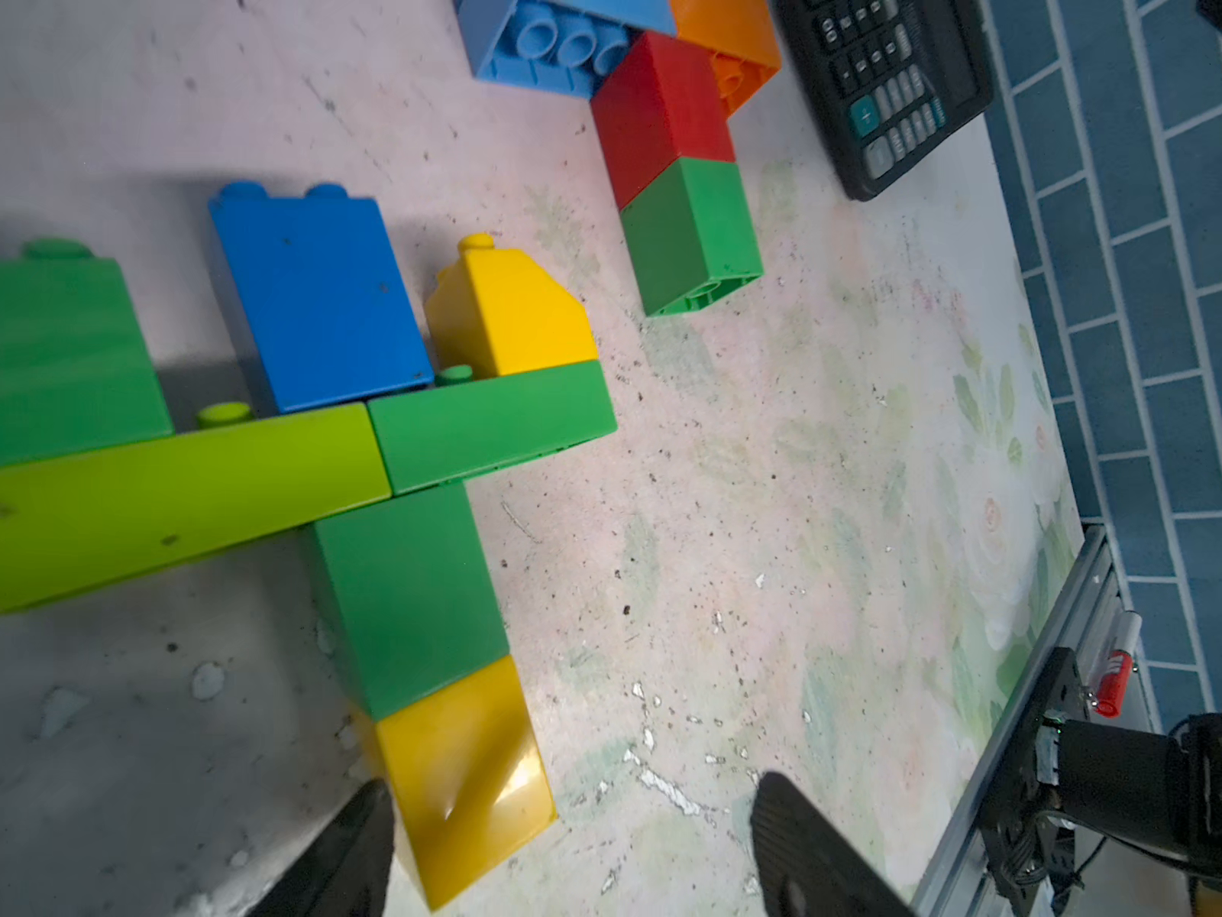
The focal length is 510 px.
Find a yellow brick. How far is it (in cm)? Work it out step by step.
Location: (507, 322)
Edge pixels: (495, 248), (518, 372)
Size in pixels = sqrt((518 - 495)^2 + (372 - 248)^2) = 126 px
True size: about 2.9 cm
Depth = focal length * true size / size in pixels = 510 * 2.9 / 126 = 11.7 cm
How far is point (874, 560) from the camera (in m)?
0.270
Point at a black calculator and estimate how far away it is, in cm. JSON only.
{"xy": [889, 59], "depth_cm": 28.9}
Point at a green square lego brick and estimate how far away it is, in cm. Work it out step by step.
Location: (685, 224)
Edge pixels: (628, 249), (751, 218)
Size in pixels = sqrt((751 - 628)^2 + (249 - 218)^2) = 127 px
True size: about 4.4 cm
Depth = focal length * true size / size in pixels = 510 * 4.4 / 127 = 17.7 cm
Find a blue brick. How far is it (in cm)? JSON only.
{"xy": [318, 310], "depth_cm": 10.0}
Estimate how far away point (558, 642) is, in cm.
15.9
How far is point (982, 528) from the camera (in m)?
0.355
